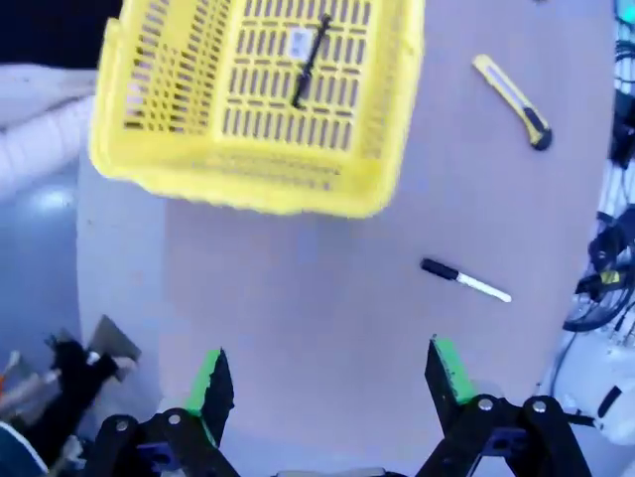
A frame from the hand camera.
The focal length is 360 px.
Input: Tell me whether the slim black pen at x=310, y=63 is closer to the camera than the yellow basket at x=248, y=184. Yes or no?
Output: No
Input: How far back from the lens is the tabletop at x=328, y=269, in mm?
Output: ~457 millimetres
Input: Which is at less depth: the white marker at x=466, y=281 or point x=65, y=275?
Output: The white marker at x=466, y=281
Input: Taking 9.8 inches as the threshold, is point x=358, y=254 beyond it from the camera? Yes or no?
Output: Yes
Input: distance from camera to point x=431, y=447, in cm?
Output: ~50.0 centimetres
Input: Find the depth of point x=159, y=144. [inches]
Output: ~13.0 inches
